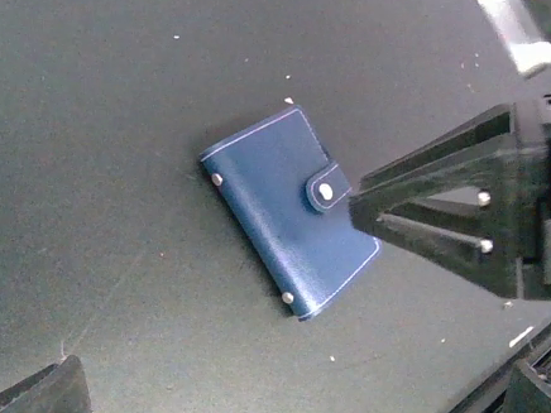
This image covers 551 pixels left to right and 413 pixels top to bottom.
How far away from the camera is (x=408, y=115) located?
40.0 centimetres

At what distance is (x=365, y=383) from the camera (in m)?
0.292

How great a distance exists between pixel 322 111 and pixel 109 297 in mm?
190

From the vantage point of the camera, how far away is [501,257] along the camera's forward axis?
0.628ft

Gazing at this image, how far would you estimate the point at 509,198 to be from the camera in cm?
18.1

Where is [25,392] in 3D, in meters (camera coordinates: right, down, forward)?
(-0.039, 0.029, 0.078)

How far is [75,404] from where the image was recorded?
0.091 meters

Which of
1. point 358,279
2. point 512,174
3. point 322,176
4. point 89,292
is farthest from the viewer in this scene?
point 358,279

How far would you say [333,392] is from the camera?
27.6cm

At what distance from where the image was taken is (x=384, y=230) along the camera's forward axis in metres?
0.225

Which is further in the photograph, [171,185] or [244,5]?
[244,5]

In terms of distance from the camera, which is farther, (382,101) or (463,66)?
(463,66)

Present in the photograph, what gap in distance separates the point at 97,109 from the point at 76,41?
36mm

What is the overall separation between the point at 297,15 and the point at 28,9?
7.08 inches

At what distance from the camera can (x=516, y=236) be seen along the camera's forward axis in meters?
0.184

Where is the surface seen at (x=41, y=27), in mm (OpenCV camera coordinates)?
(-109, -84, 237)

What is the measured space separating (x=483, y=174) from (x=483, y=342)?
239 millimetres

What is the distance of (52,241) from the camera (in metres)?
0.212

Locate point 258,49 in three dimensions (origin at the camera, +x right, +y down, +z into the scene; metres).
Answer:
(-0.011, -0.099, 0.318)

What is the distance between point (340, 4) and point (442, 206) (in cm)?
21.4

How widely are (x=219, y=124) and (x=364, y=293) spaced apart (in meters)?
0.138

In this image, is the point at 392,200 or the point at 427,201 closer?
the point at 392,200

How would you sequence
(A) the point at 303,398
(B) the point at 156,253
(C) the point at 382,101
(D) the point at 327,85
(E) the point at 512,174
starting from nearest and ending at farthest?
1. (E) the point at 512,174
2. (B) the point at 156,253
3. (A) the point at 303,398
4. (D) the point at 327,85
5. (C) the point at 382,101
